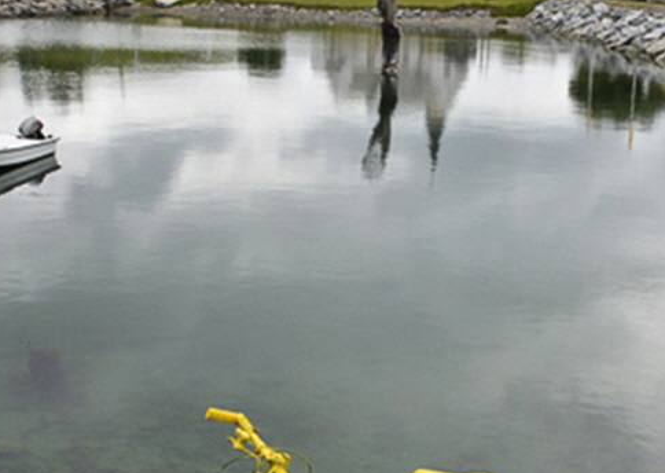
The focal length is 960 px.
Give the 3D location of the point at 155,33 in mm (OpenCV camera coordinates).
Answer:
(-12068, -13764, 66596)

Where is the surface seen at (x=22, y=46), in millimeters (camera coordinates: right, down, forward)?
(-17087, -10435, 53623)

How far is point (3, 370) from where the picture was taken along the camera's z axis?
11305mm

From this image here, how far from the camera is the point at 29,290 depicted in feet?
47.1

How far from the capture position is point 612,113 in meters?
34.5

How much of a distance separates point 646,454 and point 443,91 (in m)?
32.0

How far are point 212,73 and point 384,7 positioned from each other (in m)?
8.25

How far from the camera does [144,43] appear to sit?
193ft

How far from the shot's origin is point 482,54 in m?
57.4

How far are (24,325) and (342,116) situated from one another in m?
21.3

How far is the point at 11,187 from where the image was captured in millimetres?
21499

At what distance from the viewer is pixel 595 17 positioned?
70.6 m

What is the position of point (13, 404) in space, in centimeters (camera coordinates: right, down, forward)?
(-351, 185, 1040)

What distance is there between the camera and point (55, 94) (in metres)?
35.8

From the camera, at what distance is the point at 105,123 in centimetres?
2996

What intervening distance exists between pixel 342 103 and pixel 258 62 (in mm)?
13960
